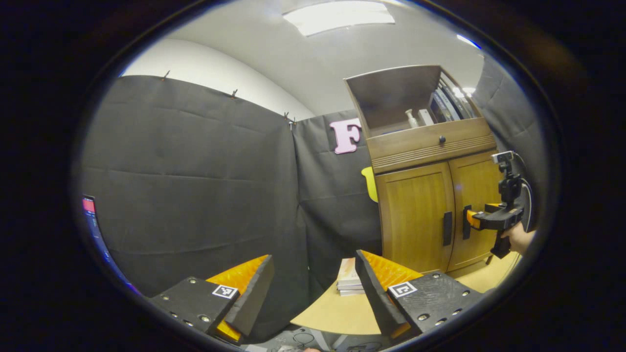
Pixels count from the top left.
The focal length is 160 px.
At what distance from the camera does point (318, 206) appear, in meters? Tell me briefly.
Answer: Along the camera's viewing axis, point (318, 206) is 1.088 m out.
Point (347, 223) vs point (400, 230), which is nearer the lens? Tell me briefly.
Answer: Between point (400, 230) and point (347, 223), the nearer to the camera turns out to be point (400, 230).
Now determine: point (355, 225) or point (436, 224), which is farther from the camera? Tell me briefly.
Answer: Of the pair point (355, 225) and point (436, 224), the one farther out is point (355, 225).
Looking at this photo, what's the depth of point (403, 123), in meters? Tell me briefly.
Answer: Point (403, 123) lies at roughly 0.751 m from the camera.
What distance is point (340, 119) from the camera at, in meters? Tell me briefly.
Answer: The camera is separated from point (340, 119) by 1.154 m.
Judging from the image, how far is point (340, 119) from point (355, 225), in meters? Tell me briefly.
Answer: The distance separating point (340, 119) and point (355, 225) is roughly 0.921 m.
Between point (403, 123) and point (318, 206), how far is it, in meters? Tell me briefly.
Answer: The actual distance between point (318, 206) and point (403, 123) is close to 0.839 m.
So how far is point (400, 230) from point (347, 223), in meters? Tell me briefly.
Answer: Measured in 3D, the distance from point (400, 230) to point (347, 223) is 0.565 m.
